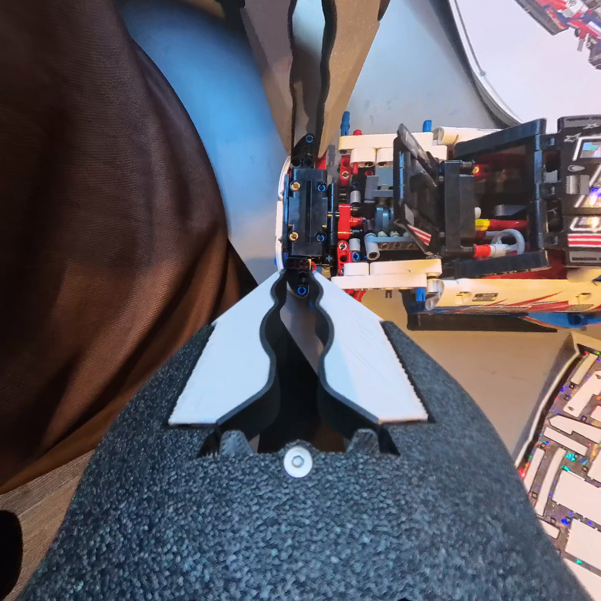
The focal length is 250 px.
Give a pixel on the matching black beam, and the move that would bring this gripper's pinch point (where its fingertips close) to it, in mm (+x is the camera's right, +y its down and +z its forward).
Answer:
[300,283], offset (1, 4, -2)

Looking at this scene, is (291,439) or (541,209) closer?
(541,209)

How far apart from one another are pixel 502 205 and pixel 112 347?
0.862 ft

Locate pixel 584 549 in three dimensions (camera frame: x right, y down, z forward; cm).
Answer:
(18.9, 16.5, 16.8)

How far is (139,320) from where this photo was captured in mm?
142

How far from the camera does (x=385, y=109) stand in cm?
19.7

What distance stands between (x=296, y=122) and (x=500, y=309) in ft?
0.650

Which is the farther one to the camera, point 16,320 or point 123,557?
point 16,320

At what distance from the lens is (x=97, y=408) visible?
6.08 inches

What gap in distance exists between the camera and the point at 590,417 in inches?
6.88

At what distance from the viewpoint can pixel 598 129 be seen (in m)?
0.119

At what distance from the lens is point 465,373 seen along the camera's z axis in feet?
0.597

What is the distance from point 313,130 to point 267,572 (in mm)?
238

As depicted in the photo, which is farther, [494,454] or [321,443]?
[321,443]

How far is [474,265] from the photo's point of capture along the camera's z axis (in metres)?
0.135

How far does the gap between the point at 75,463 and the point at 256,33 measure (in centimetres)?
129.4

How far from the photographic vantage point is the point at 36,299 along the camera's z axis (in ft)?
0.360

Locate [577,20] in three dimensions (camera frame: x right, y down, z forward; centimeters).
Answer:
(21.2, -21.4, 19.2)
